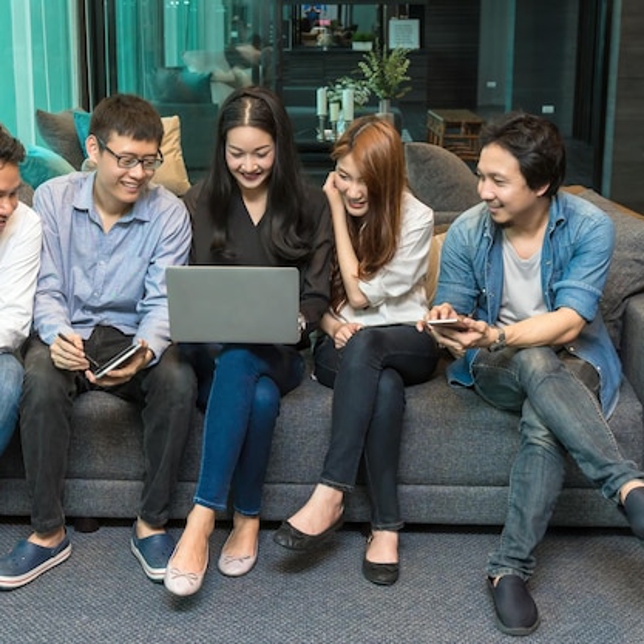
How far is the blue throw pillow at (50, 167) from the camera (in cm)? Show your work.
Edges: (20, 169), (76, 169)
Real span ≈ 20.9 cm
Apparent span = 76 − 20 = 56 px
Focal length ≈ 1310 px
Distance from the camera = focal length × real span ÷ apparent span = 1310 × 20.9 ÷ 56 = 488.9 cm
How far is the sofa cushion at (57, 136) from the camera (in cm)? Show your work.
Edges: (60, 111), (76, 170)
Real span ≈ 25.8 cm
Apparent span = √((76 − 60)² + (170 − 111)²) = 61 px
Distance from the camera = focal length × real span ÷ apparent span = 1310 × 25.8 ÷ 61 = 554.1 cm
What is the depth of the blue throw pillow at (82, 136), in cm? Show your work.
Edges: (84, 110), (84, 157)
Real span ≈ 20.4 cm
Apparent span = 157 − 110 = 47 px
Distance from the camera = focal length × real span ÷ apparent span = 1310 × 20.4 ÷ 47 = 568.6 cm
